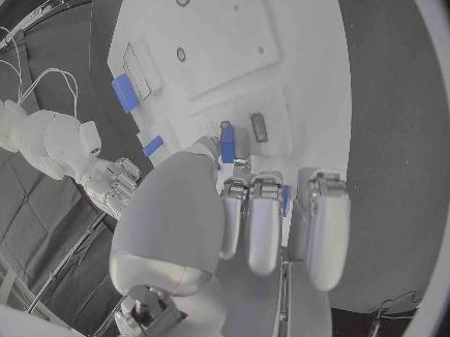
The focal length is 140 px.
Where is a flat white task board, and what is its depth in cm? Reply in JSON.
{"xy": [237, 38], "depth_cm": 9.7}
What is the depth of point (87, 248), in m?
0.698
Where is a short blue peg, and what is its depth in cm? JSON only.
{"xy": [154, 146], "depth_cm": 24.7}
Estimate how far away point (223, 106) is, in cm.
13.9
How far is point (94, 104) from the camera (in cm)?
64.5
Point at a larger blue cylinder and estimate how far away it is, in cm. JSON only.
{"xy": [126, 95], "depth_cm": 24.2}
